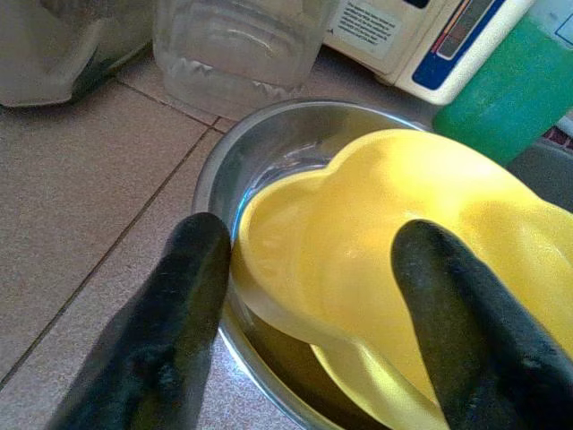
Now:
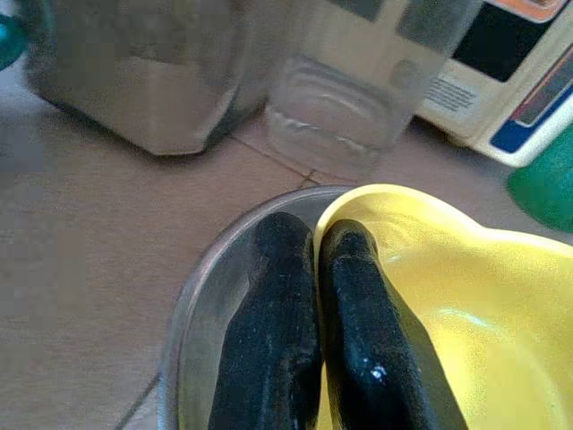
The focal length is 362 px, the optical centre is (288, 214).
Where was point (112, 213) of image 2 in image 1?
out of view
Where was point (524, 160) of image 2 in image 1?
[447, 97]
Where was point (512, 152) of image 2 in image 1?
[435, 89]
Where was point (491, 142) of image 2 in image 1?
[413, 79]
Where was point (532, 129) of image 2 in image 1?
[453, 62]
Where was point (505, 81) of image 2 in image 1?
[422, 7]
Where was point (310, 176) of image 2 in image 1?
[214, 125]
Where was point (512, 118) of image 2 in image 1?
[433, 50]
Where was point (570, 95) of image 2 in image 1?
[488, 22]
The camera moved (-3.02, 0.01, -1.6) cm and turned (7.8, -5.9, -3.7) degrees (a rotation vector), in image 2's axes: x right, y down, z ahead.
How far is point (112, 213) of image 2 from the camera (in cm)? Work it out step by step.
Match in image 1: out of view, so can't triangulate
Depth by eye ≈ 16.5 cm
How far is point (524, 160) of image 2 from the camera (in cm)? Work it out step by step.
Match in image 1: (447, 97)
Lens distortion: small
Without the rotation = (447, 97) rotated by (-7.8, 5.9, 3.7) degrees = (493, 157)
Shift in x = 493 − 524 = -31 px
Pixels from centre = 493 − 288 = 205 px
Depth = (focal length × move right − pixels from centre × move ahead) ÷ shift = (362 × (-3.02) − 205 × (-1.6)) ÷ (-31) = (-1093.24 − (-328)) ÷ (-31) = -765.24 ÷ (-31) = 24.7 cm
